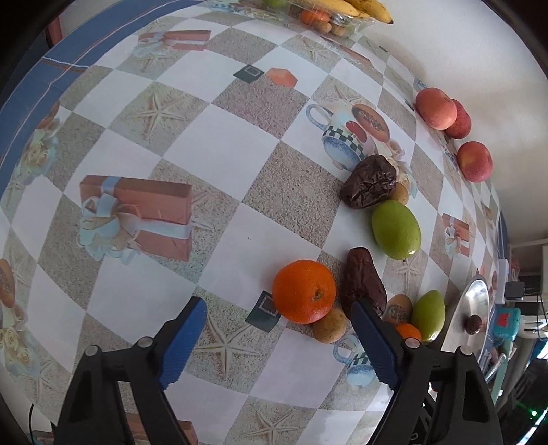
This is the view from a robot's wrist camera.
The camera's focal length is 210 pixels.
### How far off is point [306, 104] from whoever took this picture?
Depth: 162 mm.

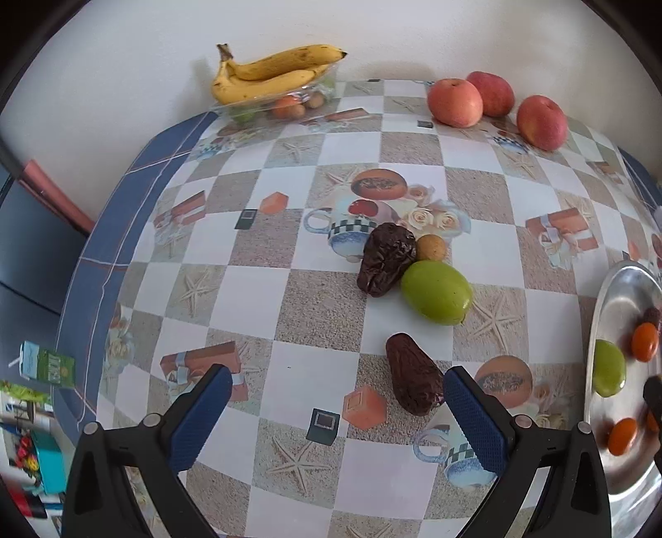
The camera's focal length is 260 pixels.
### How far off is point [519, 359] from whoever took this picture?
Depth: 150 mm.

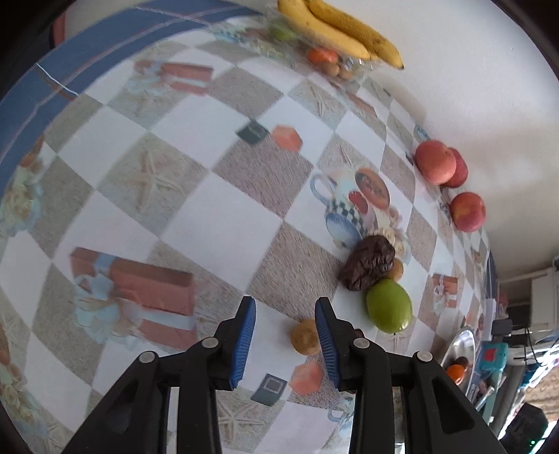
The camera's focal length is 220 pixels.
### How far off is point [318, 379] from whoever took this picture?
Depth: 148 mm.

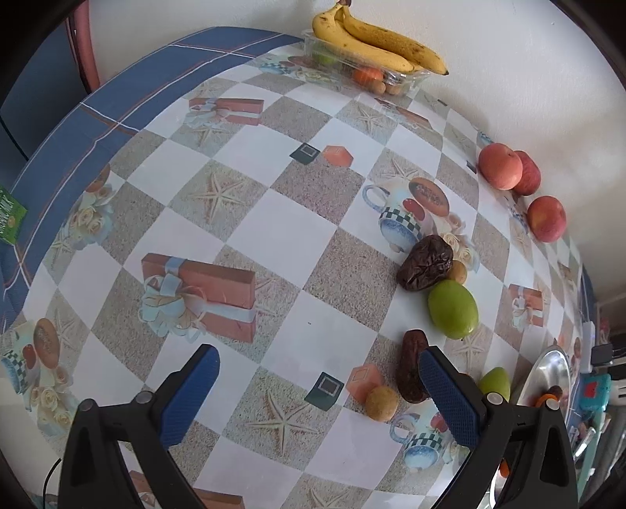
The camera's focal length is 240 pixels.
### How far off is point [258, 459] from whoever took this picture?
Depth: 131 mm.

